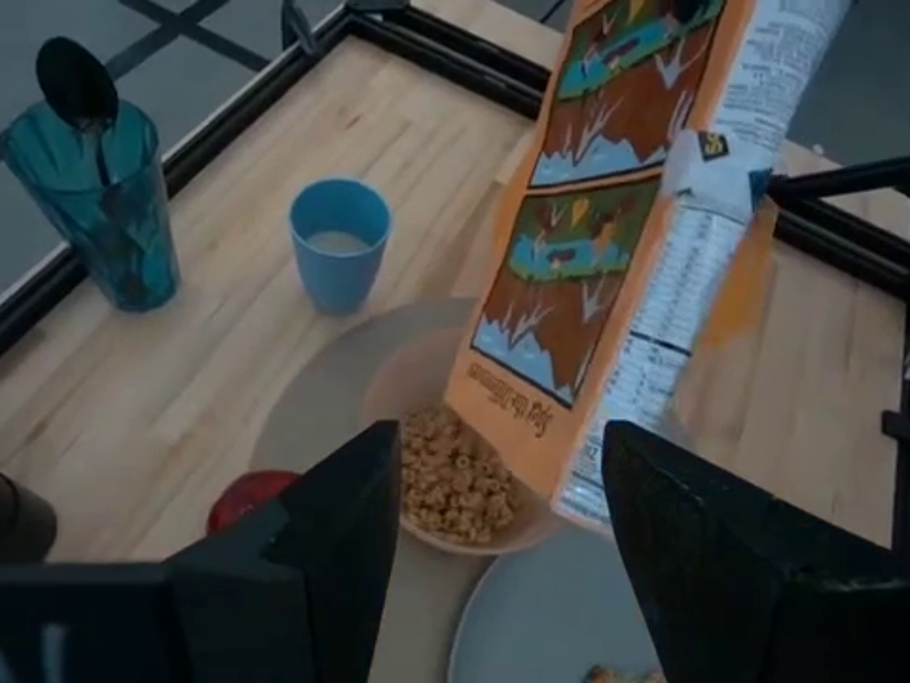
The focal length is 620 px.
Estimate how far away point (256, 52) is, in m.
2.018
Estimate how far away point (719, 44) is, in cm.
25.0
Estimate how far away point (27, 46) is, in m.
1.856
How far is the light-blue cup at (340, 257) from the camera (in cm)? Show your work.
Physical size ≈ 11.2 cm
Endpoints: (340, 179), (340, 313)
Apparent size = 313 - 179 = 134 px
Distance from the camera = focal length * physical size / apparent size = 620 * 11.2 / 134 = 51.8 cm
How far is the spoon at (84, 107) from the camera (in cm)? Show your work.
Physical size ≈ 3.9 cm
Endpoints: (66, 121), (114, 87)
Apparent size = sqrt((114 - 66)^2 + (121 - 87)^2) = 59 px
Distance from the camera = focal length * physical size / apparent size = 620 * 3.9 / 59 = 41.0 cm
